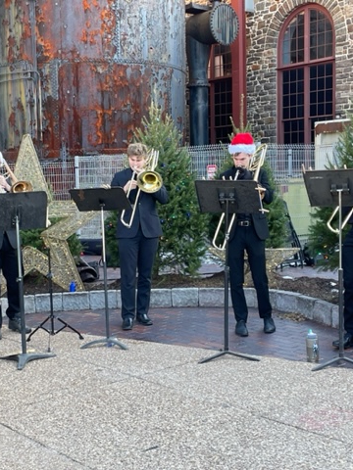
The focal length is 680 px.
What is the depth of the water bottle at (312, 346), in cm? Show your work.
Endpoints: (310, 329), (313, 363)
Real size ≈ 30.4 cm
Size in the image = √((313 - 310)² + (363 - 329)²) = 34 px
Distance from the camera = focal length × real size / size in the image = 680 × 30.4 / 34 = 608.0 cm
